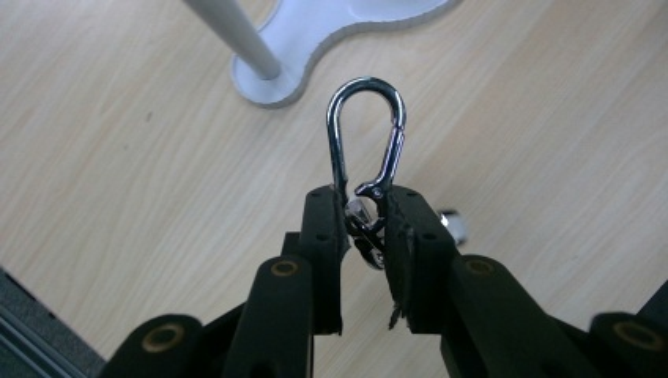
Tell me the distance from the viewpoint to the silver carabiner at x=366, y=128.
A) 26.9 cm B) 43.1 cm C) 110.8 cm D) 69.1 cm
A) 26.9 cm

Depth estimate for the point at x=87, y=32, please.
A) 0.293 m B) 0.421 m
A) 0.293 m

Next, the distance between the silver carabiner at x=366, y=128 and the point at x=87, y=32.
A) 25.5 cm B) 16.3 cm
A) 25.5 cm

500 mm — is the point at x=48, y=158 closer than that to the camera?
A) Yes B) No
A) Yes

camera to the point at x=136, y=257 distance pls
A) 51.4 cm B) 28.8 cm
B) 28.8 cm

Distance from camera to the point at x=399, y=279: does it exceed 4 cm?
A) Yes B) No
A) Yes

